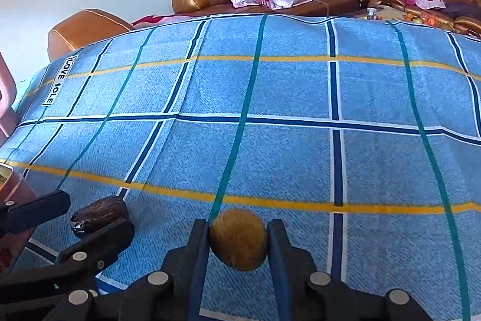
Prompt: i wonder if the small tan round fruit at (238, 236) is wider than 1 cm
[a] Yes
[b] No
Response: [a] Yes

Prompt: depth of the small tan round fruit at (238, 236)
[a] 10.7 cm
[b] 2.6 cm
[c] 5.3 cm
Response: [a] 10.7 cm

